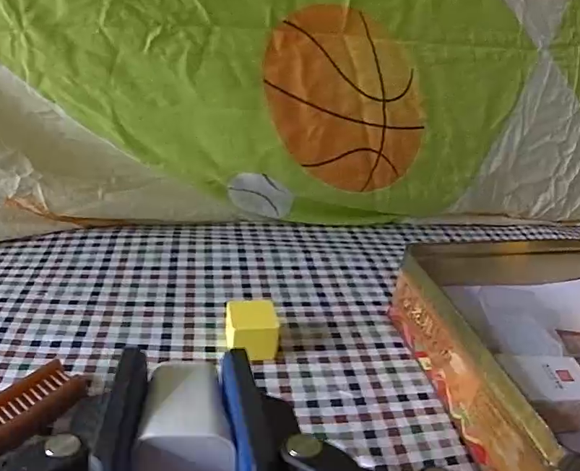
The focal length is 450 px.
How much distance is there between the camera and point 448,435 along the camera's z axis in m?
0.216

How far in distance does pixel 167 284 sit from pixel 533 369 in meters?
0.260

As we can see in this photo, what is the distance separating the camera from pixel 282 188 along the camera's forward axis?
387mm

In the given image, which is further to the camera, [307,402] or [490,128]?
[490,128]

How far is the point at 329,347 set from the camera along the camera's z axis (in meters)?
0.277

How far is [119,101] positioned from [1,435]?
253 mm

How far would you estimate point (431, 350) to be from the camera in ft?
0.835

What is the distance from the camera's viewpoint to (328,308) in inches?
12.52

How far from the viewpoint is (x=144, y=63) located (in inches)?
11.79

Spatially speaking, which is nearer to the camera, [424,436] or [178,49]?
[424,436]

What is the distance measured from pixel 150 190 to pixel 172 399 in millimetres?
306

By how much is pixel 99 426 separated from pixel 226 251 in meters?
0.296

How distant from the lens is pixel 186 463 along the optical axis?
0.077 meters

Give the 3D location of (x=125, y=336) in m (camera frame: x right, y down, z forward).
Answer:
(-0.102, 0.065, 0.259)

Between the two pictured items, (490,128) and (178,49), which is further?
(490,128)

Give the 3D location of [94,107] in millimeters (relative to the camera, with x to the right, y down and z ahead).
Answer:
(-149, -102, 311)

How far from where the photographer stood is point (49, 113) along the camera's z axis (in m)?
0.308

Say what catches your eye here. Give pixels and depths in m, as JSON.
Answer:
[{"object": "white USB charger", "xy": [185, 469], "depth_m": 0.077}, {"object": "yellow cube", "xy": [252, 328], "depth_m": 0.248}, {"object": "basketball-print sheet", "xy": [196, 10], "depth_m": 0.291}, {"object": "tin", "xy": [464, 371], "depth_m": 0.220}, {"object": "brown comb", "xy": [5, 415], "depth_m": 0.170}]
